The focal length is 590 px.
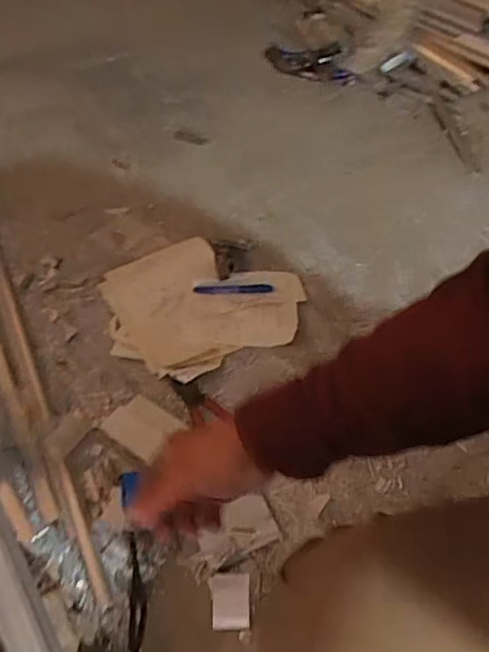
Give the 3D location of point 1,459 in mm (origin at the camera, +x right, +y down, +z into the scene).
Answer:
(-329, 181, 792)

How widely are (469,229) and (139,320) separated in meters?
0.63

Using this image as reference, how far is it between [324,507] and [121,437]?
0.925 ft

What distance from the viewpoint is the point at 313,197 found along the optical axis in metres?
1.19

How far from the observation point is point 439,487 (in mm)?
753

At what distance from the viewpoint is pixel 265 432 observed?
43.9cm

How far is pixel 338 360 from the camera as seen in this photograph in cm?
44.3

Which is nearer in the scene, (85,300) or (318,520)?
(318,520)

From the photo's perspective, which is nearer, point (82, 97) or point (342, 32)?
point (82, 97)

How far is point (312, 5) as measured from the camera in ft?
6.22

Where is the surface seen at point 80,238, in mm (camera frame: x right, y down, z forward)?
(-309, -165, 1119)

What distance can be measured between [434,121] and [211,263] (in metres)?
0.67

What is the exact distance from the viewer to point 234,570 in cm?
68.9

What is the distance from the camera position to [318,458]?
449 mm

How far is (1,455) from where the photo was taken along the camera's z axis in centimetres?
79.6

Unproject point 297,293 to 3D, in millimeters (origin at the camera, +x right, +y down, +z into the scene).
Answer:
(92, -55, 1005)

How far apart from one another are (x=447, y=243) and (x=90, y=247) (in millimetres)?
664

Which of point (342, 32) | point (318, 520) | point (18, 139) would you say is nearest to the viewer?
point (318, 520)

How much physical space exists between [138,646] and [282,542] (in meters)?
0.20

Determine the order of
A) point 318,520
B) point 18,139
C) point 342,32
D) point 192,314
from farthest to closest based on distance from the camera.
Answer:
point 342,32
point 18,139
point 192,314
point 318,520

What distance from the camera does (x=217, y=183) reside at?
4.265ft

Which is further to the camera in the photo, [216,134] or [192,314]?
[216,134]

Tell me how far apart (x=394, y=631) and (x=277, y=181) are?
1.11m
